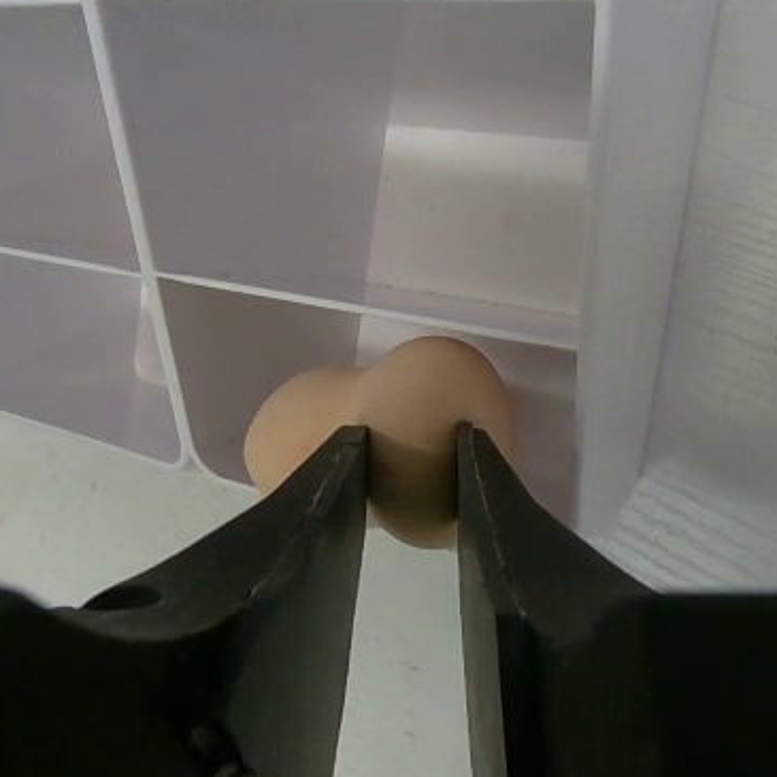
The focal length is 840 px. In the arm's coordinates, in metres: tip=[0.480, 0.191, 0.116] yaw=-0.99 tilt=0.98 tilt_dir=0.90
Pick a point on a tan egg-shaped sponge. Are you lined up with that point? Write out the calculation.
Tan egg-shaped sponge: pixel (426, 388)
Where the gripper would land if lowered vertically: (412, 448)
Error right in the picture ~ 0.001 m
Error up in the picture ~ 0.011 m
Picture right, in the arm's axes = (cos(yaw), sin(yaw)) = (cos(-0.99), sin(-0.99)) = (0.549, -0.836)
Picture up, in the arm's axes = (-sin(yaw), cos(yaw)) = (0.836, 0.549)
Move = error right * picture right + error up * picture up = 0.001 * (0.549, -0.836) + 0.011 * (0.836, 0.549) = (0.010, 0.005) m
New position = tip + move = (0.480, 0.191) + (0.010, 0.005) = (0.490, 0.196) m
Distance to move = sqrt(0.010**2 + 0.005**2) = 0.011 m
Lined up (within 0.02 m)? 0.011 < 0.02, so yes
